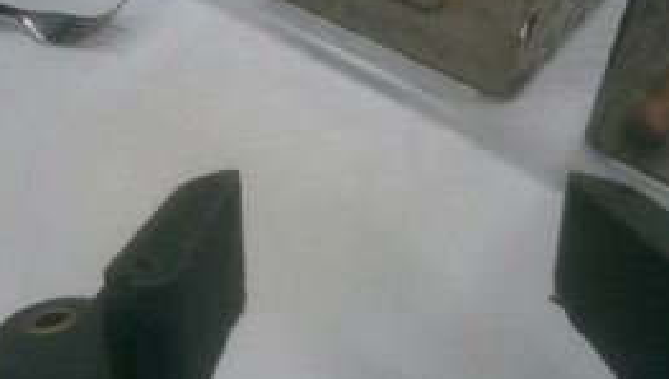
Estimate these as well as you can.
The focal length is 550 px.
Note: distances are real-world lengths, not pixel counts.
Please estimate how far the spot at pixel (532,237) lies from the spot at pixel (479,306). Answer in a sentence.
The spot at pixel (532,237) and the spot at pixel (479,306) are 33 mm apart.
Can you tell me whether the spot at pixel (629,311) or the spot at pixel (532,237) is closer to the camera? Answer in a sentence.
For the spot at pixel (629,311) versus the spot at pixel (532,237), closer to the camera is the spot at pixel (629,311).
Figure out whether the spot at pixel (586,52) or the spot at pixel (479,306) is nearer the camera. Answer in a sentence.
Of the spot at pixel (479,306) and the spot at pixel (586,52), the lower depth value goes to the spot at pixel (479,306).
